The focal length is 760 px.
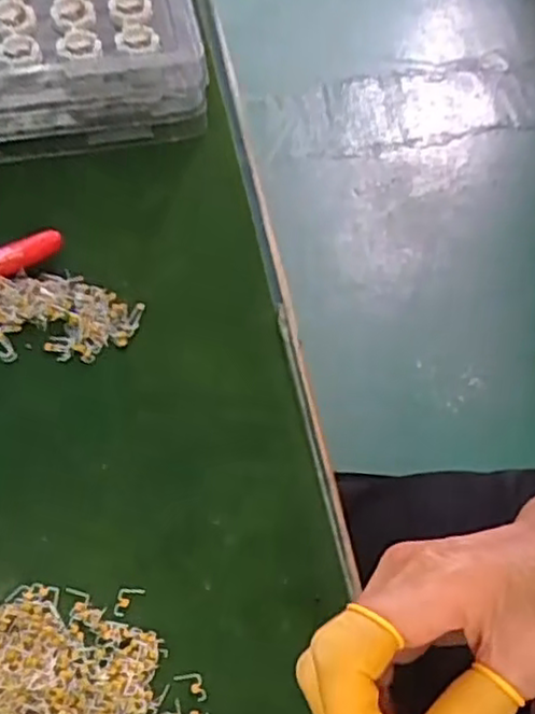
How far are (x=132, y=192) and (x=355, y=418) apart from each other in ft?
2.73

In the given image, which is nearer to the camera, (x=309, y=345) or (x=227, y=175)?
(x=227, y=175)

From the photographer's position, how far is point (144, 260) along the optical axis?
41.2 centimetres

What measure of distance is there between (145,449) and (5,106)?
0.20 meters

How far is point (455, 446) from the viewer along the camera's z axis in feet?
4.07

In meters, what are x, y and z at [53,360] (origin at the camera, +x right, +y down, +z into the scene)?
(-0.105, 0.004, 0.374)

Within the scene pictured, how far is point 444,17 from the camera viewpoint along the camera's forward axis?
169.6 cm

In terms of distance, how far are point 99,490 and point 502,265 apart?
113.1 centimetres

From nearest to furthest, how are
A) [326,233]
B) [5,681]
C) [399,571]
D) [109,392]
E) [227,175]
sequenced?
[399,571]
[5,681]
[109,392]
[227,175]
[326,233]

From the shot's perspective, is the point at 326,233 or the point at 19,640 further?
the point at 326,233

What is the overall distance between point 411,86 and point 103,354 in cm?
136.1

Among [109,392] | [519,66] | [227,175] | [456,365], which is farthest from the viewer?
[519,66]

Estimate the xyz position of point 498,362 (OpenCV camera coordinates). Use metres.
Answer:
(0.376, 0.018, 1.269)

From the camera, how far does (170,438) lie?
1.173 feet

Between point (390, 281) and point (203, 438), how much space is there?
97.9 centimetres

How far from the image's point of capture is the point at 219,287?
410 millimetres

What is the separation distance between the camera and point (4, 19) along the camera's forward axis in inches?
17.47

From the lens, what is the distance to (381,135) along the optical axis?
1.51 metres

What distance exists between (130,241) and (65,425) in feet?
0.37

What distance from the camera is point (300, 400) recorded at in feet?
1.21

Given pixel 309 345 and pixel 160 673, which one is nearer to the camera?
pixel 160 673

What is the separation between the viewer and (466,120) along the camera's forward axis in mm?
1544

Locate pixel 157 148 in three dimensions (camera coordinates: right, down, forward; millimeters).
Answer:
(-62, -111, 453)
